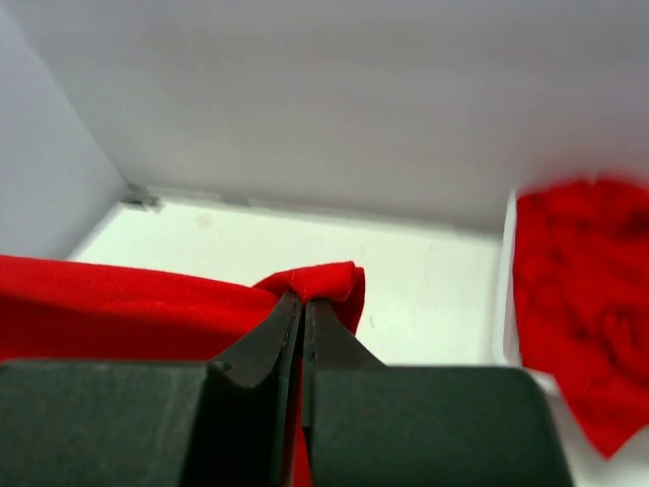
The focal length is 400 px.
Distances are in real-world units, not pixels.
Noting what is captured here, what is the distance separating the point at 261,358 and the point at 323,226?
71.3 cm

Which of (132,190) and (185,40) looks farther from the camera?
(132,190)

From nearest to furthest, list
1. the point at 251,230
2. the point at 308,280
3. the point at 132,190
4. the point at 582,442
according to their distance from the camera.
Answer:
the point at 308,280 < the point at 582,442 < the point at 251,230 < the point at 132,190

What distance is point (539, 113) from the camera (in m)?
0.565

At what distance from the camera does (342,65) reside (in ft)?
1.980

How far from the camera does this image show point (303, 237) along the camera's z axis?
779 mm

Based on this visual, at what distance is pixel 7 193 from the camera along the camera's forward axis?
802mm

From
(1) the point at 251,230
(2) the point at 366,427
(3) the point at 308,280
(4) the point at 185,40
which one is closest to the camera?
(2) the point at 366,427

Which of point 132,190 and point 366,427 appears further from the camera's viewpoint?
point 132,190

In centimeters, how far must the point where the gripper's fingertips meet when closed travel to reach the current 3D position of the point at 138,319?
6.7

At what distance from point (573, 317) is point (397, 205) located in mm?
376

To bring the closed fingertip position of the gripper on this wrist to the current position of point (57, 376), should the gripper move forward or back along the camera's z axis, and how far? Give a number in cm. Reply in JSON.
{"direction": "back", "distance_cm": 11.6}

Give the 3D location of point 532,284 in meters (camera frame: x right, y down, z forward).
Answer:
(0.301, 0.051, 0.571)

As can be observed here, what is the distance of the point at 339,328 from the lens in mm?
100

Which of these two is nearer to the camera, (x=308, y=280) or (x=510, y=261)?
(x=308, y=280)

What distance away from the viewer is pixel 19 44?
770 millimetres

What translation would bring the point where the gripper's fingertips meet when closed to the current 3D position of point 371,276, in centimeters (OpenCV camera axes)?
(8.8, 3.0, 54.6)

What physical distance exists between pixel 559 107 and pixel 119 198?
999 mm

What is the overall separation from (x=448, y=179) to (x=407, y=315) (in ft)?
0.843

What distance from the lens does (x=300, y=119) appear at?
2.319 ft

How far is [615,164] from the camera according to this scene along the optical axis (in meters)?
0.588

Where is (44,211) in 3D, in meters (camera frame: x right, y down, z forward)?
(-0.626, -0.085, 0.875)

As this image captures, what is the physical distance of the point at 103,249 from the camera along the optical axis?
0.864 m

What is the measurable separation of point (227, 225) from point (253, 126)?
0.214m

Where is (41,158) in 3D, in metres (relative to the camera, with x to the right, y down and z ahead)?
(-0.616, -0.197, 0.852)

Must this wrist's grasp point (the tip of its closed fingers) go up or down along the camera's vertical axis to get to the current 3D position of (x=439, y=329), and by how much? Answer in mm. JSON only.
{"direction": "down", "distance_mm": 106}

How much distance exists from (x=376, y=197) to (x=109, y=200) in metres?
0.700
